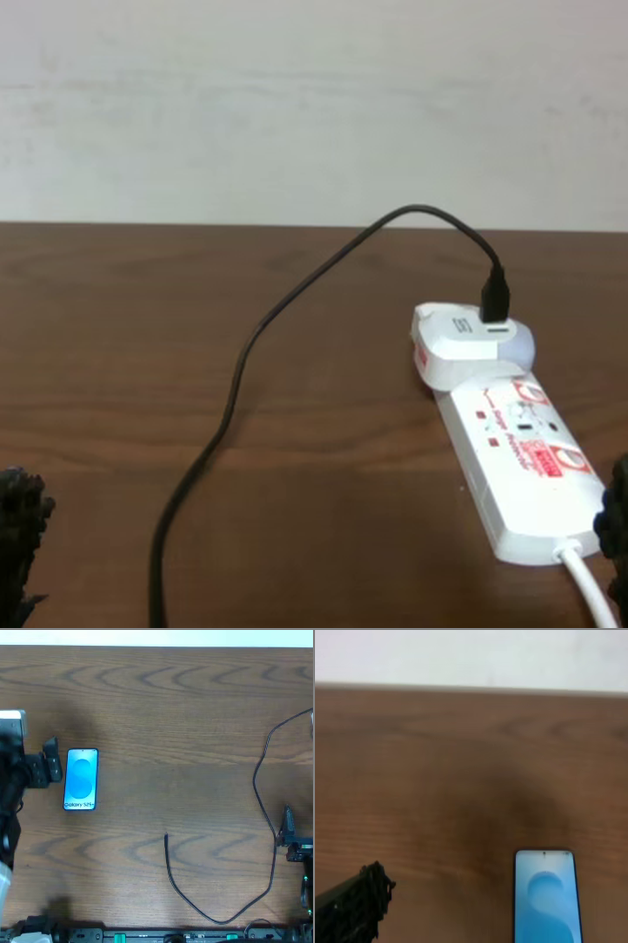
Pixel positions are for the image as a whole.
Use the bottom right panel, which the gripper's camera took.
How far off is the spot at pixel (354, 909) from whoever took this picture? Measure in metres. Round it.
about 0.09 metres
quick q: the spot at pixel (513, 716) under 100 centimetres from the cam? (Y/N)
Y
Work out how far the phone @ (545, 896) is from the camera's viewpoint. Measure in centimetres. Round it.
about 32 centimetres
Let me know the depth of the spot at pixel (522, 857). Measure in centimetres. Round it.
about 34 centimetres
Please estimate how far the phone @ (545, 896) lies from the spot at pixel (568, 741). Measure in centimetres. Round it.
about 25 centimetres
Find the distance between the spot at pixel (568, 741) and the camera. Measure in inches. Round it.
about 17 inches
